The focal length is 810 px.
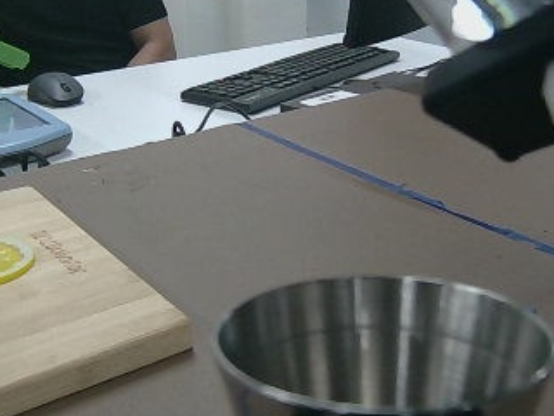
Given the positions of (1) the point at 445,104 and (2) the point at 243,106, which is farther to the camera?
(2) the point at 243,106

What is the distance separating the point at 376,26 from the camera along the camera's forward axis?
96.1cm

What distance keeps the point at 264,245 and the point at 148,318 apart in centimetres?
13.3

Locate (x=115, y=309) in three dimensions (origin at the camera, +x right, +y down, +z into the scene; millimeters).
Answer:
(-84, 53, 426)

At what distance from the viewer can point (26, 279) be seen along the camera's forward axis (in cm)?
45.8

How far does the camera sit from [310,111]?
2.709 ft

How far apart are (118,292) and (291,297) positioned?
1.043 feet

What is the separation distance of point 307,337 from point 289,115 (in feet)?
2.24

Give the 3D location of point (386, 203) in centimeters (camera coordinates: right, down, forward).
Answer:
(8.2, -0.3, 59.6)

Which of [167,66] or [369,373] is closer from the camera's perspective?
[369,373]

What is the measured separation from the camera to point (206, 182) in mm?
643

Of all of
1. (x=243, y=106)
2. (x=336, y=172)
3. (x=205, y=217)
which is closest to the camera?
(x=205, y=217)

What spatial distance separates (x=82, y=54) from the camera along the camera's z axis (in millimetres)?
1685

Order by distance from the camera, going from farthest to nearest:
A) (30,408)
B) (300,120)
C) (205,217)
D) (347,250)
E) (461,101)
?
(300,120), (205,217), (347,250), (30,408), (461,101)

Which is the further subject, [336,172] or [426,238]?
[336,172]

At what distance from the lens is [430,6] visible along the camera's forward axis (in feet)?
0.39

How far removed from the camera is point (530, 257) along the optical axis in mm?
510

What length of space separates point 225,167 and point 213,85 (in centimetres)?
61.8

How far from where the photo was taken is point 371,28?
95.7cm

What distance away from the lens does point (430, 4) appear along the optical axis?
11.9 cm

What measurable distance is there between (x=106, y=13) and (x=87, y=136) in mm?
674

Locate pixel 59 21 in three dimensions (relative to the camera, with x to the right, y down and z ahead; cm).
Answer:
(-44.4, -38.2, 165.5)

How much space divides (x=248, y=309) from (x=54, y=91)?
3.839 ft
